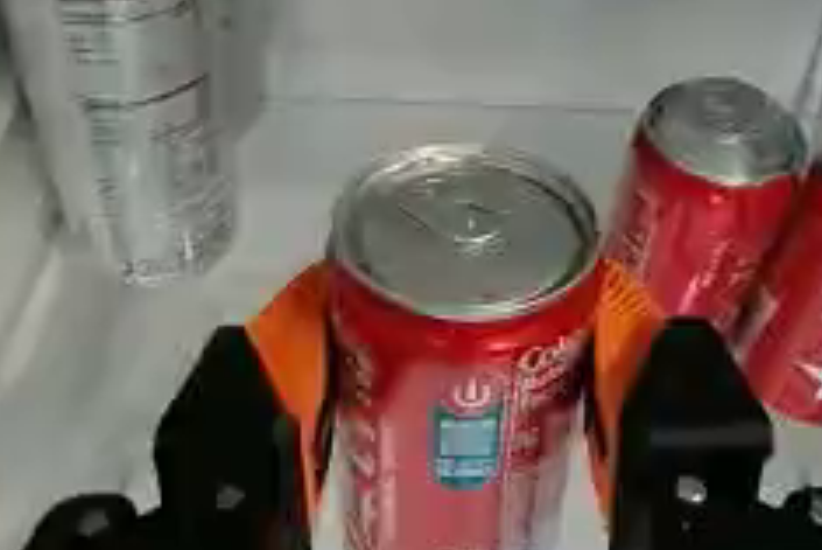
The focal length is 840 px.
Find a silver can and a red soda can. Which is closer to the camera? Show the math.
Silver can: at (124, 82), depth ≈ 26.6 cm
Red soda can: at (470, 457), depth ≈ 14.1 cm
Comparison: 14.1 < 26.6
Closer to the camera: red soda can
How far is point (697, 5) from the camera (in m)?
0.432
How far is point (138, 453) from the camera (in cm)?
28.9
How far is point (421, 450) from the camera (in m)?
0.141
